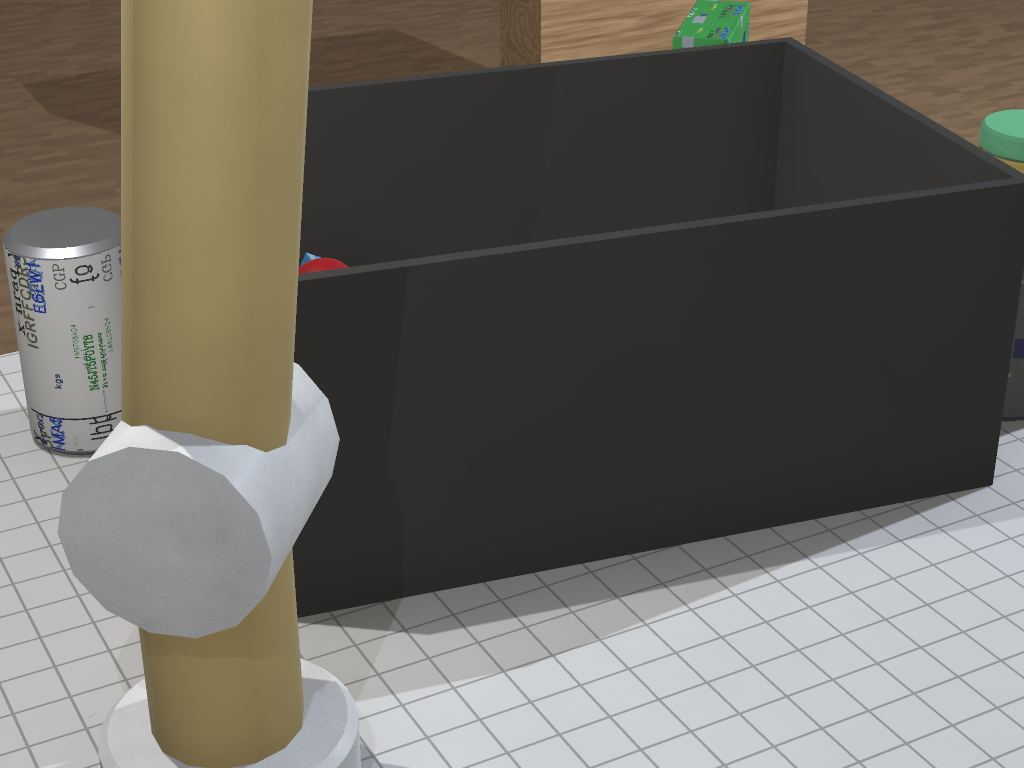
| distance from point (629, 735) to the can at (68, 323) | 38 centimetres |
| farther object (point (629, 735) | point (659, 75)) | point (659, 75) |
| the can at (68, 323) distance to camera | 90 centimetres |
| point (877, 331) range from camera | 84 centimetres |
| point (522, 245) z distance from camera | 77 centimetres |
